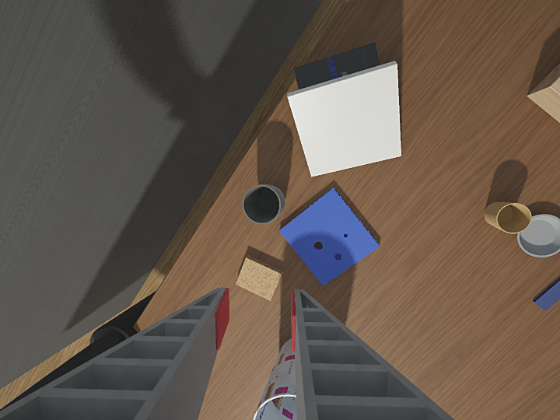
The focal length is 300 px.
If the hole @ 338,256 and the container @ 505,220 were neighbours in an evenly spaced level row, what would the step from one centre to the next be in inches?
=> 7.9 inches
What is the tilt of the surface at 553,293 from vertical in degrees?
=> 89°
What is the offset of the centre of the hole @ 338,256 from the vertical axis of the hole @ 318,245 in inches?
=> 1.2 inches
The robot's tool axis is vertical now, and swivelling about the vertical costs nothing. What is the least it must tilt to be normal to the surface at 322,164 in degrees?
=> 37°
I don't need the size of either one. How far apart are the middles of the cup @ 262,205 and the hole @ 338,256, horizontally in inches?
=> 4.7 inches
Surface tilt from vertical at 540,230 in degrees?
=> 90°
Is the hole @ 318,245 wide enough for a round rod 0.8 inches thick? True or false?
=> False
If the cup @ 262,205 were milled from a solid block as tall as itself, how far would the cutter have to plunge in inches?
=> 2.0 inches
